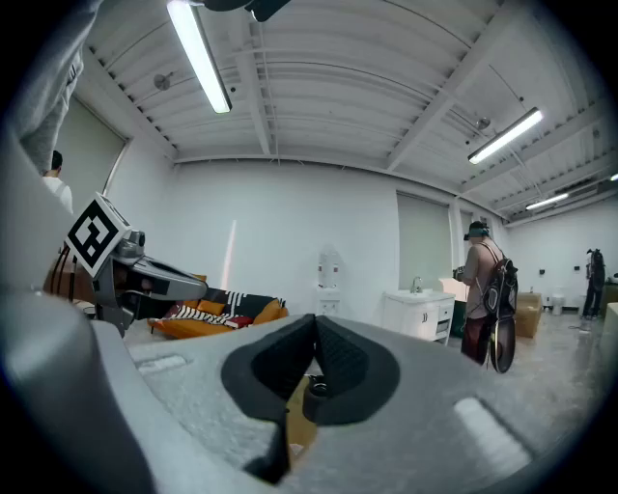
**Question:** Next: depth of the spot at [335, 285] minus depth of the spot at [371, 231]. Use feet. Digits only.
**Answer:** -0.9

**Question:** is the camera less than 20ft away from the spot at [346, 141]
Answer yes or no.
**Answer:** yes

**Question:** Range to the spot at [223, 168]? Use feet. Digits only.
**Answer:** 6.7

